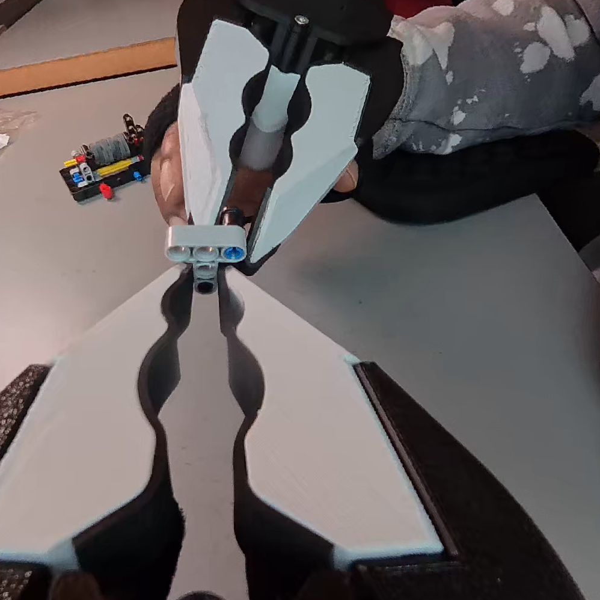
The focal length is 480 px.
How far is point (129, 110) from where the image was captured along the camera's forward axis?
0.542m

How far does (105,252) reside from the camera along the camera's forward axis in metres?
0.353

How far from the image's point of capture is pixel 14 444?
70 millimetres

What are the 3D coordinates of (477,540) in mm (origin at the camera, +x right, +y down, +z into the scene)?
(23, 33, 69)

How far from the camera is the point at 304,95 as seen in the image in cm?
18.8

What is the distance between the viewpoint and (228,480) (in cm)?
22.0

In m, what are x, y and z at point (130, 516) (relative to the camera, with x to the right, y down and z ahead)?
(-0.024, 0.030, 0.063)

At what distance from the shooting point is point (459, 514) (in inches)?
2.84

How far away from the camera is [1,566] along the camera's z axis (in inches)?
2.15

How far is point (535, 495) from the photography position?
0.212 m

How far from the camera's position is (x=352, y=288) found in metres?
0.307

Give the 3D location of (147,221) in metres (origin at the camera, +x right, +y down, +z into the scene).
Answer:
(-0.126, -0.063, 0.378)
